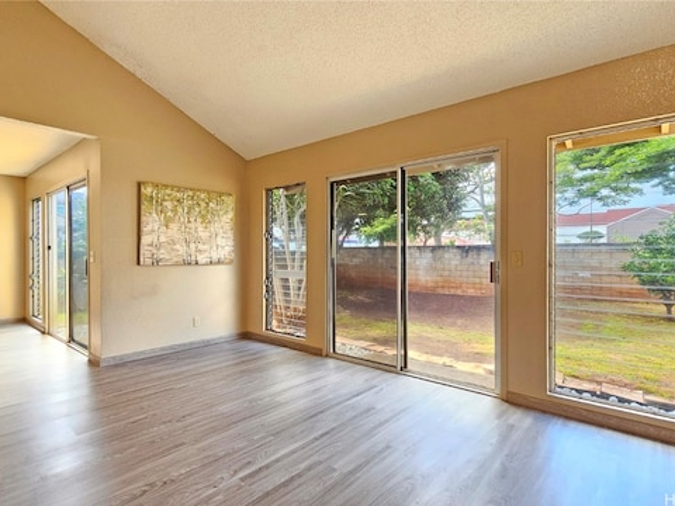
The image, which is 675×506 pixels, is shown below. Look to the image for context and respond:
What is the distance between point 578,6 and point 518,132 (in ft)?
2.99

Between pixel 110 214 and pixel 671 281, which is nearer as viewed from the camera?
pixel 671 281

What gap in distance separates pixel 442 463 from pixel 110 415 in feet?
7.67

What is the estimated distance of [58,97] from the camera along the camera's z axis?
11.4 feet

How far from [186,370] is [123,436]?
4.65 ft

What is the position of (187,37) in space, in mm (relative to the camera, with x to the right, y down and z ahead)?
(-1394, -1994, 3351)

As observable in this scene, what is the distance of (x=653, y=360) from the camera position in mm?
2740

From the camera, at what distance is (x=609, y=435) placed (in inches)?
104

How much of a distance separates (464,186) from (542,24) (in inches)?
52.1

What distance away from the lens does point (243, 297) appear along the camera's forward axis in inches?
210

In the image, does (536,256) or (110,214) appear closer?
(536,256)

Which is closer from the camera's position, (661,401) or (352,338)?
(661,401)

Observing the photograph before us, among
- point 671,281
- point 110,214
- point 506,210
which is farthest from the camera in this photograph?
point 110,214

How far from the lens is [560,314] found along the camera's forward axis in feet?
10.0

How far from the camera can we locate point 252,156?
17.1 ft

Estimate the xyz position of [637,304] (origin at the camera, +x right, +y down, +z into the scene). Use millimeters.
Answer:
(2103, 361, 2794)

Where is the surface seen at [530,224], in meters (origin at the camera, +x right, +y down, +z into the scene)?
(1.53, -0.23, 3.09)

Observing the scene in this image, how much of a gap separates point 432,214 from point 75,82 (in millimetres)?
3838

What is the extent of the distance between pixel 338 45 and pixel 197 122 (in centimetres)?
243

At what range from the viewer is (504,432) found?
2.62m

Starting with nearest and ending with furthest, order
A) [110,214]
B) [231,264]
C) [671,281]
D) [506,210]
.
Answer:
[671,281] → [506,210] → [110,214] → [231,264]

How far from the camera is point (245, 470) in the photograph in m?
2.06

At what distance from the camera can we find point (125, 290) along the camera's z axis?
13.3 feet
